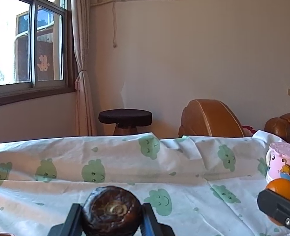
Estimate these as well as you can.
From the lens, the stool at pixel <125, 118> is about 204 cm away.
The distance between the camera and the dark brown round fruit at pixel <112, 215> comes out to 9 cm.
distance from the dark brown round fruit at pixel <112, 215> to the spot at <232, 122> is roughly 136 cm
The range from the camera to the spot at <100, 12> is 240 cm.
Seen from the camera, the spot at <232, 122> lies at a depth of 129 cm.
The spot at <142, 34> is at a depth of 241 cm.
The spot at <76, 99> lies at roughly 228 cm from the camera.
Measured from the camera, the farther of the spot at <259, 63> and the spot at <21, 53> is the spot at <259, 63>.
